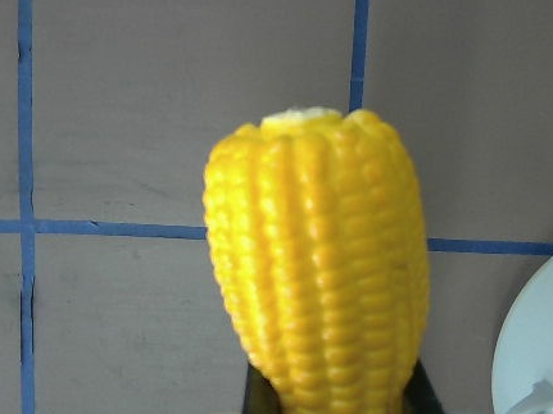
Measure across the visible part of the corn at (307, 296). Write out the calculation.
Real size ≈ 4.8 cm
Edges: (225, 303), (428, 287)
Size in pixels = √((428 - 225)² + (303 - 287)²) = 204 px
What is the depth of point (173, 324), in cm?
45.7
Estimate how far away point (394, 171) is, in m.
0.132
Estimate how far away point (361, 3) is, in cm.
42.5
